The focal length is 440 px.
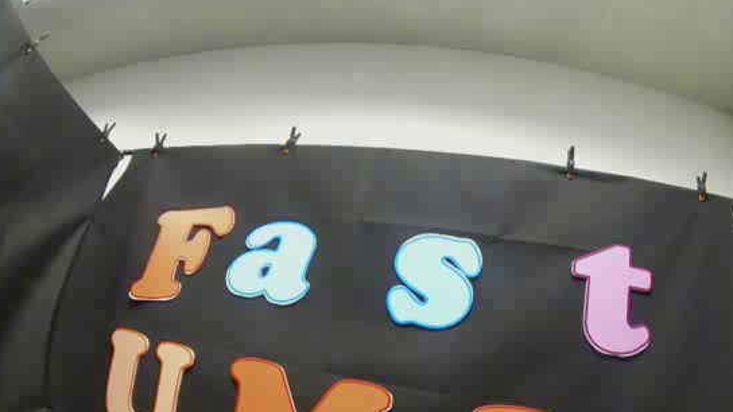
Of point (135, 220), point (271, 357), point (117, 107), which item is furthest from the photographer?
point (117, 107)

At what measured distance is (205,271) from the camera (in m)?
0.909

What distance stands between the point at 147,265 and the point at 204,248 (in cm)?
16.2

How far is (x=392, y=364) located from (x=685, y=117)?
1.888 m

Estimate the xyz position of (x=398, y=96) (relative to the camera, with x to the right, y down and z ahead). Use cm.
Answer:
(11.5, -54.5, 187.7)

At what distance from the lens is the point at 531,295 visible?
71.8 cm

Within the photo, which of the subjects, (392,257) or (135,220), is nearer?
(392,257)

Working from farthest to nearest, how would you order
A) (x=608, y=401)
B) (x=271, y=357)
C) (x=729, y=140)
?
(x=729, y=140) > (x=271, y=357) > (x=608, y=401)

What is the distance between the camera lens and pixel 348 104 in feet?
6.188

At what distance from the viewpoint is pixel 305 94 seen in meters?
1.960

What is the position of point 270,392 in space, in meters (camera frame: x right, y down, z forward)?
(-0.184, 0.360, 0.719)

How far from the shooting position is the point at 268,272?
868 mm

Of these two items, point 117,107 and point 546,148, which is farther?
point 117,107

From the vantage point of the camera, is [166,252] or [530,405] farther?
[166,252]

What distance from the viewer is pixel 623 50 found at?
168.7 centimetres

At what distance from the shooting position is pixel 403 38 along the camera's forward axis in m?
2.053

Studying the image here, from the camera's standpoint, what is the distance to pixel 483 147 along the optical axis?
165.1 cm

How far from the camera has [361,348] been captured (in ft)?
2.381

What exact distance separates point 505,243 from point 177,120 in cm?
173.6

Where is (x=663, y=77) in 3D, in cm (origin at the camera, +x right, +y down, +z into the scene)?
(130.3, -82.3, 171.9)

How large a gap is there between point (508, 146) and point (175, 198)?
117.7 cm

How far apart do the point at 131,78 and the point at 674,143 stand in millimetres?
2747

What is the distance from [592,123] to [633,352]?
4.409 feet
